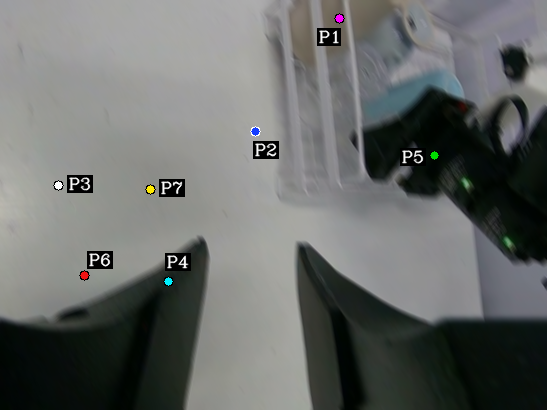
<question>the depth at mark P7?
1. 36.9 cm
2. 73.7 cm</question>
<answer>1.</answer>
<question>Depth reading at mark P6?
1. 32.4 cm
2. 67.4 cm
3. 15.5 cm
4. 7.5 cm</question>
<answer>1.</answer>
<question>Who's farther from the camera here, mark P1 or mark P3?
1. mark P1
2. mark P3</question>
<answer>1.</answer>
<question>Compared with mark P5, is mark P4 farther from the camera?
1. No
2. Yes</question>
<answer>1.</answer>
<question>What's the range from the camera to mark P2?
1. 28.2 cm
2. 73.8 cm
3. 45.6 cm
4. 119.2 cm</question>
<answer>3.</answer>
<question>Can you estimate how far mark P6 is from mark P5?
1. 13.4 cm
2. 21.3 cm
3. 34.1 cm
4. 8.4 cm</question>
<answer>3.</answer>
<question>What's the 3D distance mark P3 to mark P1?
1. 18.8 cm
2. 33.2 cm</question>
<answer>2.</answer>
